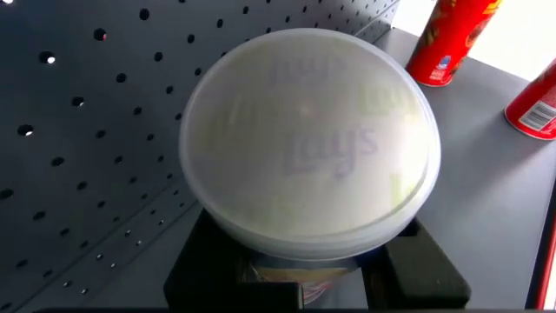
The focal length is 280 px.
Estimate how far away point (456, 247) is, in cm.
26.1
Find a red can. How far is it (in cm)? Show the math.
Position in the image: (460, 17)
Opposite edges: (428, 21), (470, 48)
Apparent span = √((470 - 428)² + (48 - 21)²) = 50 px
Actual span ≈ 6.2 cm
Depth = focal length · actual span / apparent span = 280 · 6.2 / 50 = 34.7 cm
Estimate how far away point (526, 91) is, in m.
0.344
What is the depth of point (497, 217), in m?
0.281
